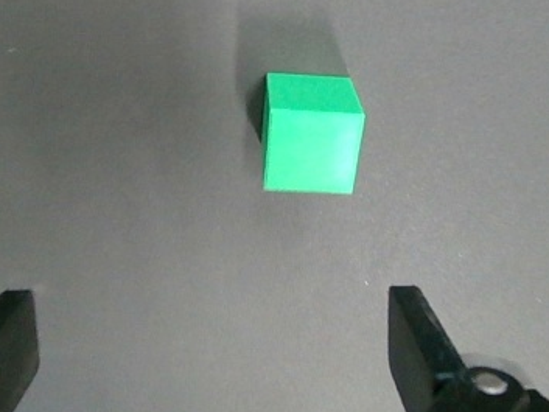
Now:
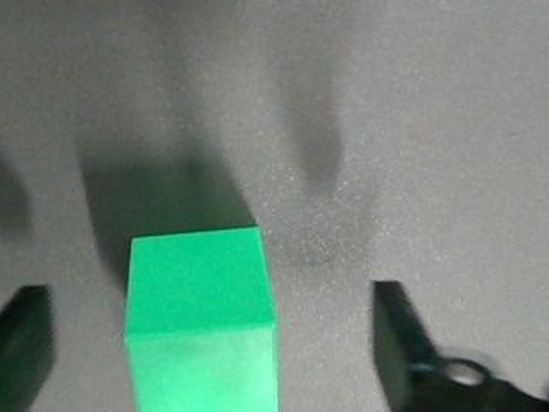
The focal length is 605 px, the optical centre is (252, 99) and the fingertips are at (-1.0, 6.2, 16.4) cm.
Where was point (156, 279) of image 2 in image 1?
[285, 88]
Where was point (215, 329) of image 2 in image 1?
[326, 112]
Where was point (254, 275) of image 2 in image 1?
[348, 94]
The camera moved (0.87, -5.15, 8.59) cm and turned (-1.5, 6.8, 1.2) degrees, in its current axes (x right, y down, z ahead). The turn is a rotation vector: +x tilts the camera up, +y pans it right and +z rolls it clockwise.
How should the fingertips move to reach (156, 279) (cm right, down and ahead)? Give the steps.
In image 1: (285, 88)
Lens distortion: small
Corrected for the turn = (285, 88) rotated by (1.5, -6.8, -1.2) degrees = (213, 72)
Parallax in y = 72 - 279 = -207 px
Pixels from centre = 72 - 99 = -27 px
Depth = (focal length × move down - pixels from centre × move ahead) / parallax = (605 × (-5.15) - (-27) × 8.59) / (-207) = (-3115.75 - (-231.93)) / (-207) = -2883.82 / (-207) = 13.9 cm
Right of the camera = (x - centre x) × depth / focal length = (156 - 252) × 13.9 / 605 = -2.2 cm
Down from the camera = (y - centre y) × depth / focal length = (279 - 99) × 13.9 / 605 = 4.1 cm
Offset = (right, down, depth) - fingertips = (-2.2, 4.1, 13.9) - (-1.0, 6.2, 16.4) = (-1.2, -2.1, -2.5) cm
Is that point where the fingertips would close? no
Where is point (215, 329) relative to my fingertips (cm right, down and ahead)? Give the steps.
In image 1: (326, 112)
Lens distortion: small
Corrected for the turn = (326, 112) rotated by (1.5, -6.8, -1.2) degrees = (254, 95)
Parallax in y = 95 - 329 = -234 px
Pixels from centre = 95 - 99 = -4 px
Depth = (focal length × move down - pixels from centre × move ahead) / parallax = (605 × (-5.15) - (-4) × 8.59) / (-234) = (-3115.75 - (-34.36)) / (-234) = -3081.39 / (-234) = 13.2 cm
Right of the camera = (x - centre x) × depth / focal length = (215 - 252) × 13.2 / 605 = -0.8 cm
Down from the camera = (y - centre y) × depth / focal length = (329 - 99) × 13.2 / 605 = 5.0 cm
Offset = (right, down, depth) - fingertips = (-0.8, 5.0, 13.2) - (-1.0, 6.2, 16.4) = (0.2, -1.2, -3.2) cm
Is that point where the fingertips would close? maybe
